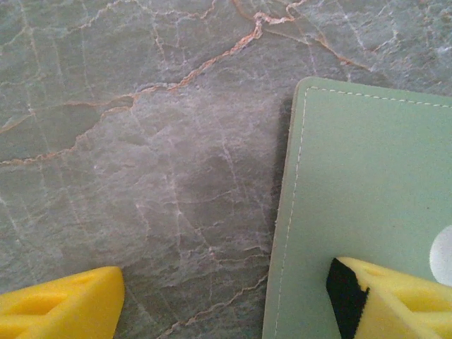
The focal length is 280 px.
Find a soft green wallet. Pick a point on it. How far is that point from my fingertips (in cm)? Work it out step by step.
Where the fingertips would meet: pixel (226, 273), depth ≈ 9.4 cm
Soft green wallet: pixel (366, 194), depth ≈ 9.3 cm
Forward = object depth − fingertip depth = 9.3 − 9.4 = -0.1 cm
Right of the fingertips ≈ 4.7 cm
Down from the fingertips ≈ -2.6 cm
Straight-line distance = √(forward² + right² + down²) = √((-0.1)² + 4.7² + (-2.6)²) = 5.4 cm
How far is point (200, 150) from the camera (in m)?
0.099
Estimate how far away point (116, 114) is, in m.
0.100
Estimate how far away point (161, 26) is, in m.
0.101
